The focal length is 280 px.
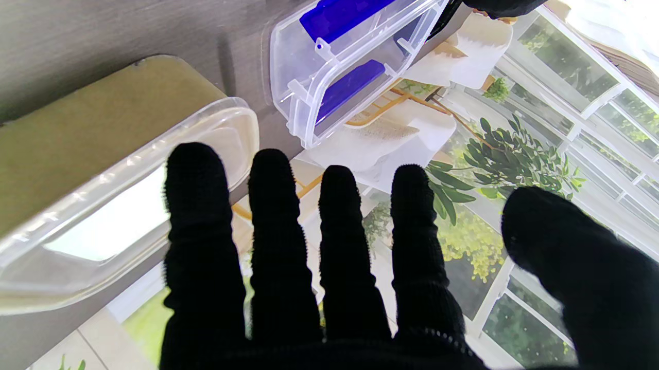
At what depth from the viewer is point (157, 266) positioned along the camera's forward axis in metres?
0.42

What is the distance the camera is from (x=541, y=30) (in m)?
0.84

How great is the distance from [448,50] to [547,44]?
29.8 centimetres

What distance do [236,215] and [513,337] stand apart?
51.5cm

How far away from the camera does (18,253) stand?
0.379ft

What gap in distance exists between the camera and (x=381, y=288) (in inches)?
18.74

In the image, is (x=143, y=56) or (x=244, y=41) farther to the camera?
(x=244, y=41)

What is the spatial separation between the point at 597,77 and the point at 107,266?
1165mm

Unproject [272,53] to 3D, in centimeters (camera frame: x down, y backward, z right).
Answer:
(-11.4, -24.8, -5.6)

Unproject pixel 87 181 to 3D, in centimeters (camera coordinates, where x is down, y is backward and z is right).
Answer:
(-0.1, -12.3, -11.0)

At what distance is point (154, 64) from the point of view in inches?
6.55

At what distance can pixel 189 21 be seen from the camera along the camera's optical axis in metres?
0.17

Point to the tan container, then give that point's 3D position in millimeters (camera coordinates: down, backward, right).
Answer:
(87, 139), at (-22, -138, -124)

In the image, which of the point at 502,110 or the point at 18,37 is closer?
the point at 18,37

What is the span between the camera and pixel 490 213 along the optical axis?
59.1 cm

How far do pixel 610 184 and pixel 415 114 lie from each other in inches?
21.24

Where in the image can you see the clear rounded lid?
(118, 217)

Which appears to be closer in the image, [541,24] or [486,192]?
[486,192]

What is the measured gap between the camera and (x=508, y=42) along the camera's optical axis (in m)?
0.89
